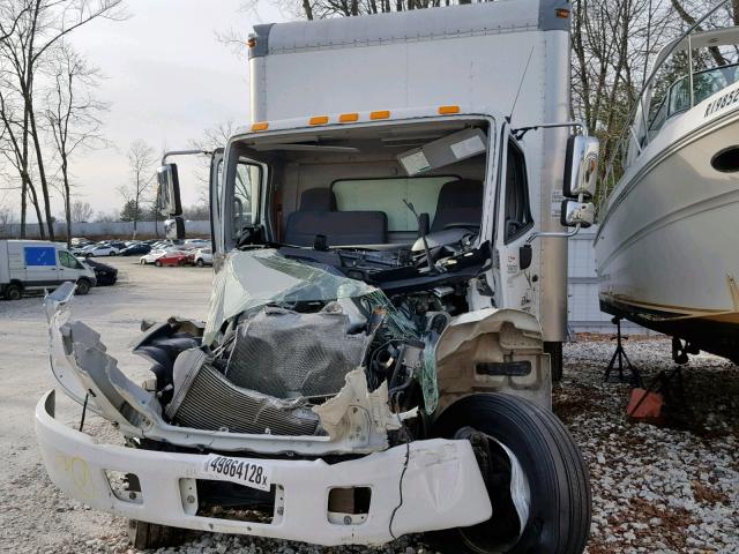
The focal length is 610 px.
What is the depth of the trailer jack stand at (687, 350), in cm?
661.7
